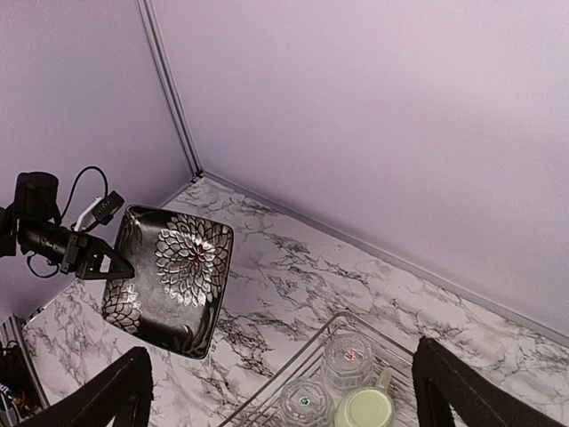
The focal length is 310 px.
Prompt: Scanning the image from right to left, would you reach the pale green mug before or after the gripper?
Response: Before.

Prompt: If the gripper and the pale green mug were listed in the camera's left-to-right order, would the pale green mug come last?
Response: Yes.

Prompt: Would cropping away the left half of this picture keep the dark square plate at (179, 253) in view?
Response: No.

